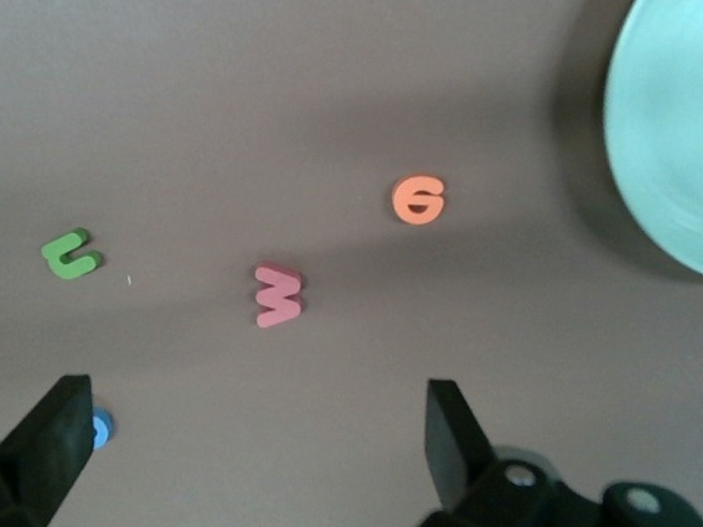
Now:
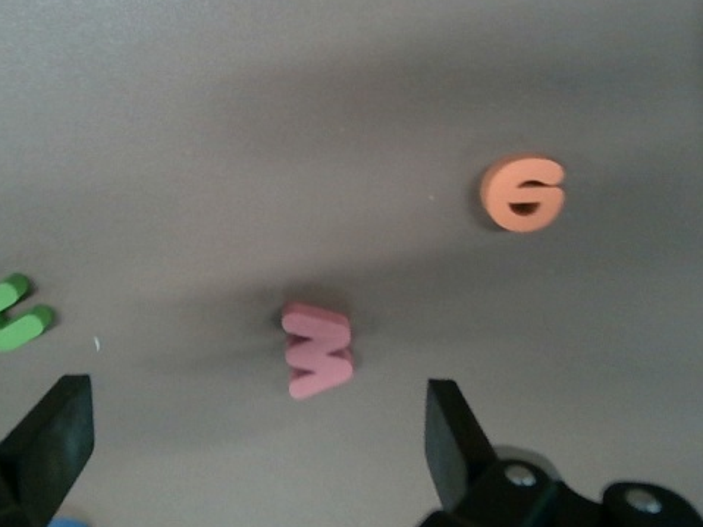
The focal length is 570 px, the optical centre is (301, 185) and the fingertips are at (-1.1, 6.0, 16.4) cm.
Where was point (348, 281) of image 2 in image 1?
[301, 250]
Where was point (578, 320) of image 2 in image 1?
[454, 288]
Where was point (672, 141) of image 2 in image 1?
[517, 172]
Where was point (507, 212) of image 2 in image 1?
[406, 210]
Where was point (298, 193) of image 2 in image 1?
[272, 188]
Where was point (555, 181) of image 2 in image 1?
[438, 192]
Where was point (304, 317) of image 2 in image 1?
[270, 270]
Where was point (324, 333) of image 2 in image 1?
[283, 282]
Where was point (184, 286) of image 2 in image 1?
[191, 245]
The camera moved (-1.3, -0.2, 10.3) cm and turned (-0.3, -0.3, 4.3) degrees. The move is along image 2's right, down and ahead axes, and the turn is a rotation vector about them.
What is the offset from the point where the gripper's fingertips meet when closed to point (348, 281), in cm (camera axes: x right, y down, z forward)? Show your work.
Match in image 1: (301, 250)
Lens distortion: small
With the camera's turn undone = (301, 250) rotated by (0.3, 0.3, -4.3) degrees = (309, 247)
Disparity in x = 309 - 348 = -39 px
Pixels from centre = 309 - 301 = 8 px
Depth = (focal length * move right - pixels from centre * move ahead) / disparity = (570 * (-1.3) - 8 * 10.3) / (-39) = (-741 - 82.4) / (-39) = -823.4 / (-39) = 21.1 cm
Right of the camera = (x - centre x) * depth / focal length = (348 - 301) * 21.1 / 570 = 1.7 cm
Down from the camera = (y - centre y) * depth / focal length = (281 - 185) * 21.1 / 570 = 3.6 cm
Offset = (right, down, depth) - fingertips = (1.7, 3.6, 21.1) - (-1.1, 6.0, 16.4) = (2.8, -2.4, 4.7) cm
If I closed now, would that point be between the fingertips? no
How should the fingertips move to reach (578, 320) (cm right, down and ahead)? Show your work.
Match in image 1: (454, 288)
Lens distortion: small
With the camera's turn undone = (454, 288) rotated by (0.3, 0.3, -4.3) degrees = (464, 273)
Disparity in x = 464 - 578 = -114 px
Pixels from centre = 464 - 301 = 163 px
Depth = (focal length * move right - pixels from centre * move ahead) / disparity = (570 * (-1.3) - 163 * 10.3) / (-114) = (-741 - 1678.9) / (-114) = -2419.9 / (-114) = 21.2 cm
Right of the camera = (x - centre x) * depth / focal length = (578 - 301) * 21.2 / 570 = 10.3 cm
Down from the camera = (y - centre y) * depth / focal length = (320 - 185) * 21.2 / 570 = 5.0 cm
Offset = (right, down, depth) - fingertips = (10.3, 5.0, 21.2) - (-1.1, 6.0, 16.4) = (11.4, -1.0, 4.8) cm
If I closed now, would that point be between the fingertips? no
